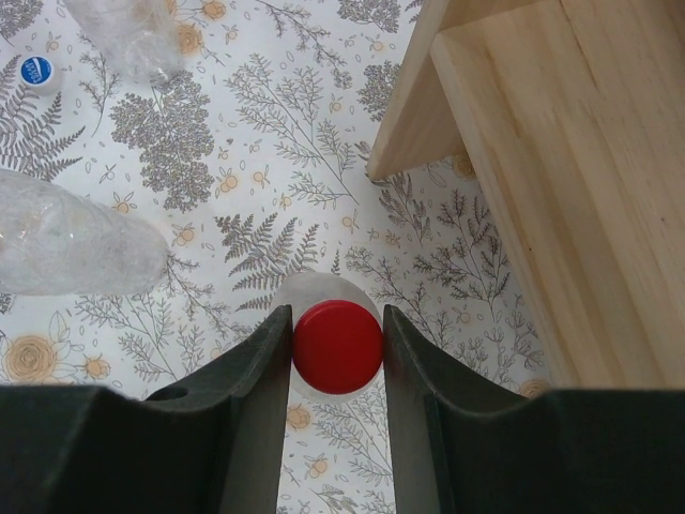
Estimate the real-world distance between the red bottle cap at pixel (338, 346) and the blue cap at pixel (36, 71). 38.6 centimetres.
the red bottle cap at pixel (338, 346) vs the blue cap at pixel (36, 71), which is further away The blue cap.
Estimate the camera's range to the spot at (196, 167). 37.1 centimetres.
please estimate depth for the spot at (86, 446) 3.5 centimetres.
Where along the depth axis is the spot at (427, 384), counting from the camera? 8.0 centimetres.
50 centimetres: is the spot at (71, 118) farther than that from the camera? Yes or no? No.
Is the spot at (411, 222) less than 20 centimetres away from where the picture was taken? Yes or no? No.
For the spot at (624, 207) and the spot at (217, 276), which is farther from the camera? The spot at (217, 276).
